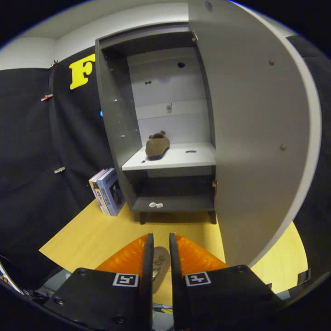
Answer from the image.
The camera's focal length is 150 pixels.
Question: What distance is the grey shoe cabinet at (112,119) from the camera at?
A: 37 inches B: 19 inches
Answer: B: 19 inches

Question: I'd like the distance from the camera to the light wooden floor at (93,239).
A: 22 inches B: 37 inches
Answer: A: 22 inches

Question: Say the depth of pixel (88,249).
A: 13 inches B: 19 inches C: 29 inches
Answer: B: 19 inches

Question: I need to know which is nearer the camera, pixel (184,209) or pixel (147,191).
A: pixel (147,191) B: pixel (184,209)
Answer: B: pixel (184,209)

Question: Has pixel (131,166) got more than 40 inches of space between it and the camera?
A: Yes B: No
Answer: B: No

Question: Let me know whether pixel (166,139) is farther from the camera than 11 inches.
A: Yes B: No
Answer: A: Yes

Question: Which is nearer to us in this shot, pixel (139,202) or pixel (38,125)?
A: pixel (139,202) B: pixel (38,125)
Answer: A: pixel (139,202)

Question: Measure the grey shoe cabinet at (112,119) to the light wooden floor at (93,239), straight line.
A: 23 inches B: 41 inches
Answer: A: 23 inches

